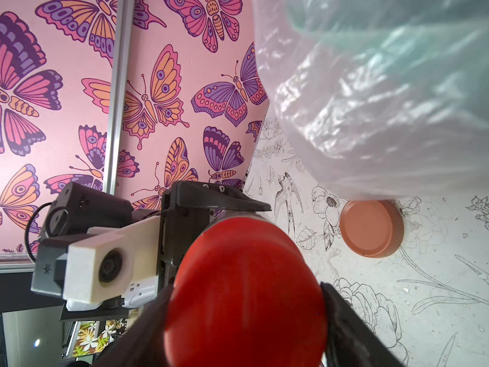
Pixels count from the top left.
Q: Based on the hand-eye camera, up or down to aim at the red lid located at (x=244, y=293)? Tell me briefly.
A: Go up to aim at the red lid located at (x=244, y=293).
